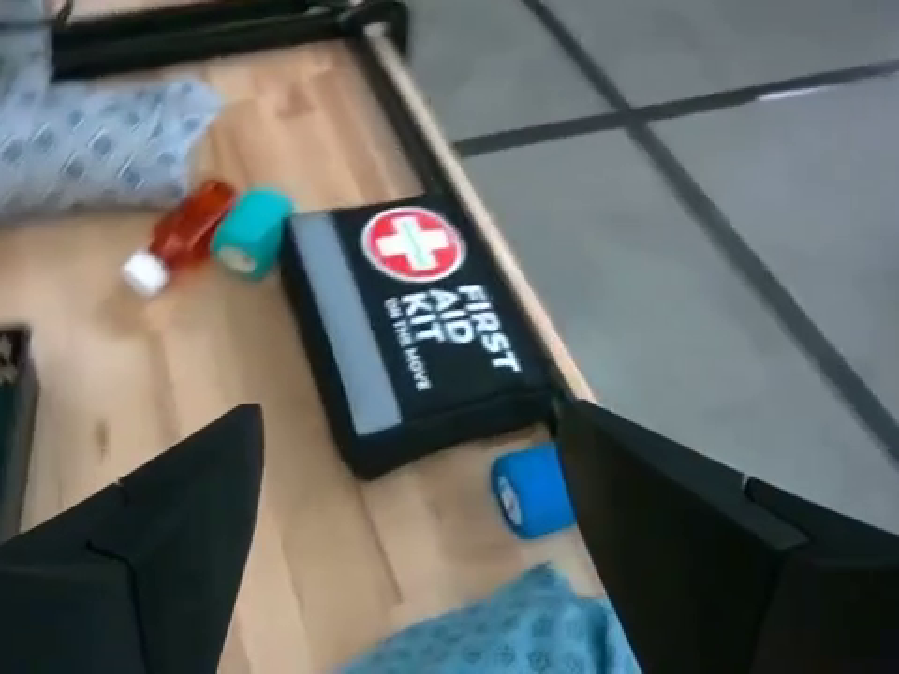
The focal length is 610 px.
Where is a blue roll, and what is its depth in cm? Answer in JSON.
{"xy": [527, 470], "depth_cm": 34.0}
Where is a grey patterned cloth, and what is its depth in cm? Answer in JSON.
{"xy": [2, 148], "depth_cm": 42.1}
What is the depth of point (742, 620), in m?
0.063
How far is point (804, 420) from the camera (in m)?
1.371
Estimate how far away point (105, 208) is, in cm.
48.8
